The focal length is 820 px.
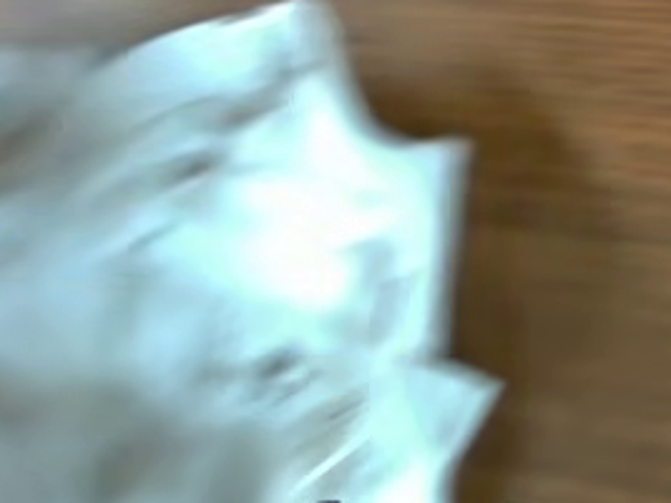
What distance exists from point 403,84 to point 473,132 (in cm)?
2.3

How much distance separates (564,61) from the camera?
202mm

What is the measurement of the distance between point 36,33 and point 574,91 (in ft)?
0.523

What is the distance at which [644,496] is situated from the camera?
0.674 ft

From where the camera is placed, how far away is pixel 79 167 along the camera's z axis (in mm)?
209

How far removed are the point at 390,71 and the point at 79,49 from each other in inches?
3.76

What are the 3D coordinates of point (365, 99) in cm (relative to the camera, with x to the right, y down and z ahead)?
(0.9, -4.1, 22.1)

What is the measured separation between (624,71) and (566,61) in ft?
0.048

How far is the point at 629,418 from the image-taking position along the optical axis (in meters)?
0.205

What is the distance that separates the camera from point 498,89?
8.20 inches

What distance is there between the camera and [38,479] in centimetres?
22.5

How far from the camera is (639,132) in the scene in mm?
197

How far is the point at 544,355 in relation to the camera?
0.692ft

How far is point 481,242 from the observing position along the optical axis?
214 mm

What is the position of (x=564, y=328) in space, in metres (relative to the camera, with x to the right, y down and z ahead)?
(0.060, 0.020, 0.208)

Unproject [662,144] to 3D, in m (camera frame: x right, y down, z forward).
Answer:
(0.082, -0.027, 0.196)
